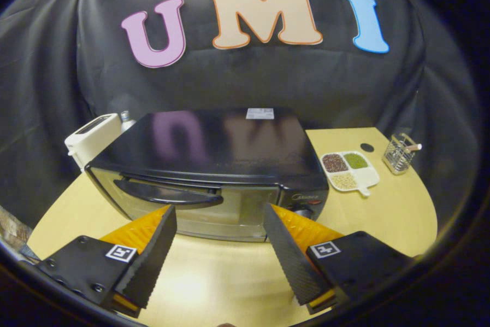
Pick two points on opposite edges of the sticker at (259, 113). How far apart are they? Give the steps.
Real span ≈ 5.1 cm
Endpoints: (246, 113), (273, 113)
Span in the image = 273 − 246 = 27 px
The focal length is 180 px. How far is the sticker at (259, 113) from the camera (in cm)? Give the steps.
Depth = focal length × real span / span in the image = 180 × 5.1 / 27 = 34.0 cm
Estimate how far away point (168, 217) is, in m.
0.120
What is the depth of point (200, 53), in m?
0.552
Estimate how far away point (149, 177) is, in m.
0.189
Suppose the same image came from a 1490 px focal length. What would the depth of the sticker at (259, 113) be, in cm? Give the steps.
Depth = focal length × real span / span in the image = 1490 × 5.1 / 27 = 281.4 cm
